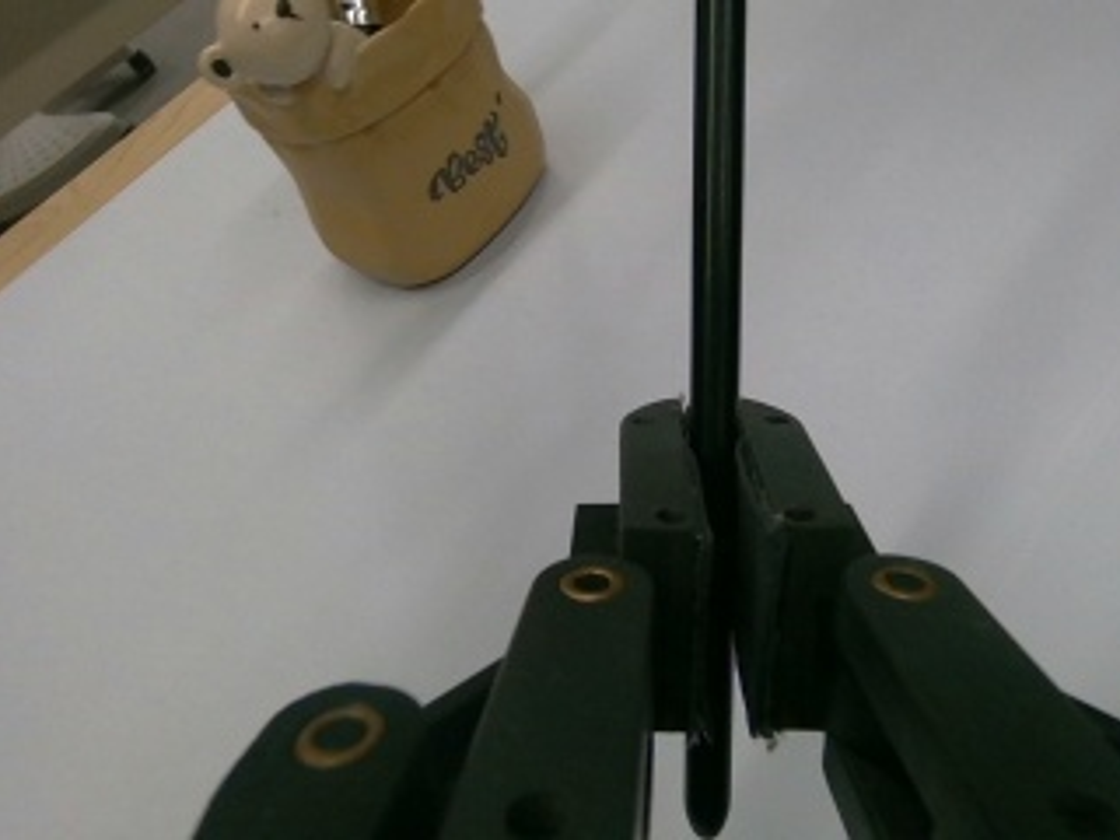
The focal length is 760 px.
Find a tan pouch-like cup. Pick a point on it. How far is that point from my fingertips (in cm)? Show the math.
Where the fingertips would meet: pixel (692, 470), depth ≈ 11.4 cm
Tan pouch-like cup: pixel (407, 145), depth ≈ 21.9 cm
Ahead = object depth − fingertip depth = 21.9 − 11.4 = 10.5 cm
Right of the fingertips ≈ -7.3 cm
Down from the fingertips ≈ -8.7 cm
Straight-line distance = √(ahead² + right² + down²) = √(10.5² + (-7.3)² + (-8.7)²) = 15.5 cm
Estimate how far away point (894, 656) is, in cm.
6.2
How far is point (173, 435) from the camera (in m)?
0.257
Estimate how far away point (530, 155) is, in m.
0.258
